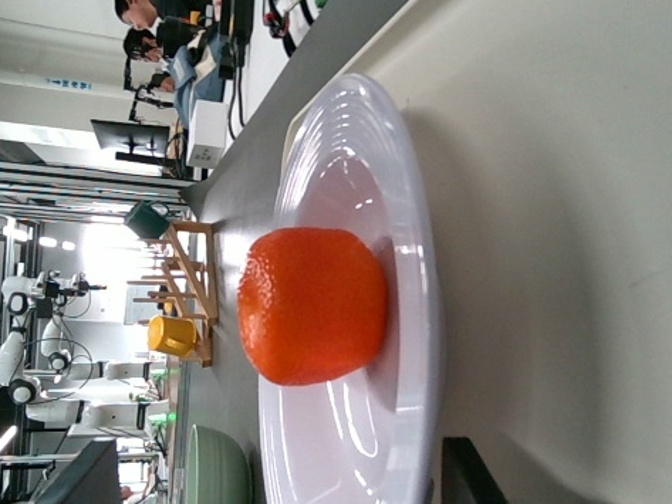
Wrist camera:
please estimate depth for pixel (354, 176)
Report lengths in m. 0.231 m
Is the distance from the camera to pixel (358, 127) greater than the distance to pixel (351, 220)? No
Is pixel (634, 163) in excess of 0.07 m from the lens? Yes
